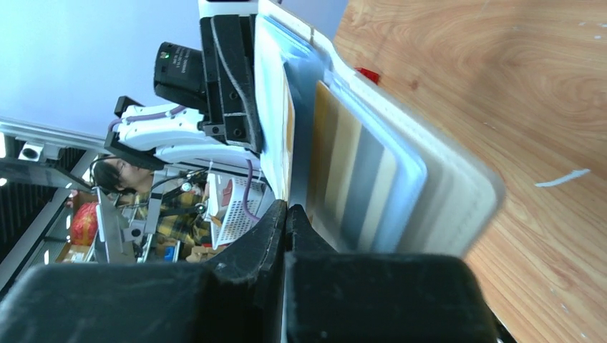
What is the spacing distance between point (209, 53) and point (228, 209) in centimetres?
67.8

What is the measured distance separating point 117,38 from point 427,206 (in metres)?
0.761

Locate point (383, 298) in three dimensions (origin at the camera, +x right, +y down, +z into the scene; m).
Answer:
(0.009, 0.013, 0.032)

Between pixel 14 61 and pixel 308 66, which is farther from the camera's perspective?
pixel 14 61

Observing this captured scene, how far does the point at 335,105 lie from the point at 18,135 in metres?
0.875

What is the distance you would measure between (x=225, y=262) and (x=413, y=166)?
0.053 metres

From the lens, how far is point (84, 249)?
12.834 ft

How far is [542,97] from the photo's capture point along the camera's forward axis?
0.780ft

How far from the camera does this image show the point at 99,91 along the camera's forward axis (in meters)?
0.693

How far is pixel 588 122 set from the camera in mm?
208

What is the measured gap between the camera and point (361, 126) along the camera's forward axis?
0.096 meters

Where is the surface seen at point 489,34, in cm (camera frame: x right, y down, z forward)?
(18.4, -13.2, 29.6)

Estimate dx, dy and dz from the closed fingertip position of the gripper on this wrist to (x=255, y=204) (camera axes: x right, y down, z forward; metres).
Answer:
(-0.132, 0.086, 0.788)

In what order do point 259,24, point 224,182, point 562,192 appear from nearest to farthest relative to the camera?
1. point 259,24
2. point 562,192
3. point 224,182

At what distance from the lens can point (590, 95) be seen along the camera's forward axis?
21.0 cm

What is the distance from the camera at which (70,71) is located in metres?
0.660

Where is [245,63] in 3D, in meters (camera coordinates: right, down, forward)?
(-0.041, -0.080, 0.229)

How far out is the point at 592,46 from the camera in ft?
0.704

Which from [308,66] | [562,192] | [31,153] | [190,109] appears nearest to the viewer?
[308,66]

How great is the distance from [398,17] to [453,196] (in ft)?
1.497

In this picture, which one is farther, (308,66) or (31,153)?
(31,153)

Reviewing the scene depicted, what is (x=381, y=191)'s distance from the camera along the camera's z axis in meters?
0.093

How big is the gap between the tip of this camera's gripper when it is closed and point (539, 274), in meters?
0.197

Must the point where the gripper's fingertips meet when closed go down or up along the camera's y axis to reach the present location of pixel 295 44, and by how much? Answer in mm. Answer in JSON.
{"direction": "up", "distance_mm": 73}

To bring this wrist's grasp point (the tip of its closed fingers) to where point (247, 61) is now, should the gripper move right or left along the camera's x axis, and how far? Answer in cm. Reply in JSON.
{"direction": "left", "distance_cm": 3.4}

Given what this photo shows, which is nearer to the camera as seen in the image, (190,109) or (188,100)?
(188,100)

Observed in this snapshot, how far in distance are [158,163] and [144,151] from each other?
35 mm
